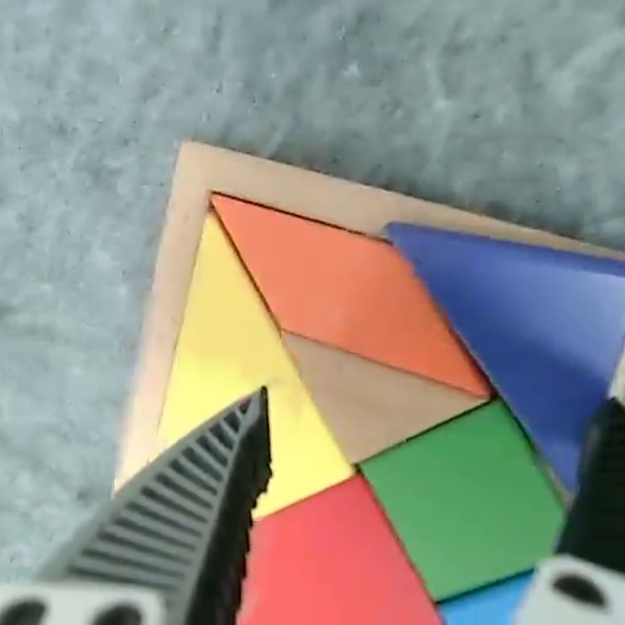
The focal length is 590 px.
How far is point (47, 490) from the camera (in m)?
0.182
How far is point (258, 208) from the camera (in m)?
0.137
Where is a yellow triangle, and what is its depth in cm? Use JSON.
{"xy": [232, 352], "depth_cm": 14.7}
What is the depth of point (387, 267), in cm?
13.3
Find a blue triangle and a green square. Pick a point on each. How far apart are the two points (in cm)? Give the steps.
Blue triangle: pixel (541, 315), depth ≈ 12.4 cm
Green square: pixel (466, 495), depth ≈ 13.7 cm
Offset in the image plane ≈ 4.3 cm
Depth offset = 13.7 − 12.4 = 1.3 cm
Straight-line distance = √(offset in the image plane² + depth offset²) = √(4.3² + 1.3²) = 4.5 cm
